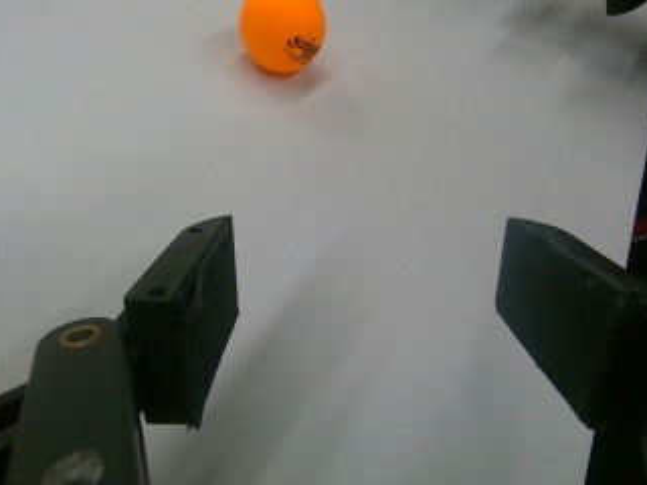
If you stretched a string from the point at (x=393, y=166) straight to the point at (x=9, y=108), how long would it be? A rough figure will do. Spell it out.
Sixteen centimetres
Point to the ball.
(x=284, y=35)
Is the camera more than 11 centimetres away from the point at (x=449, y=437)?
Yes
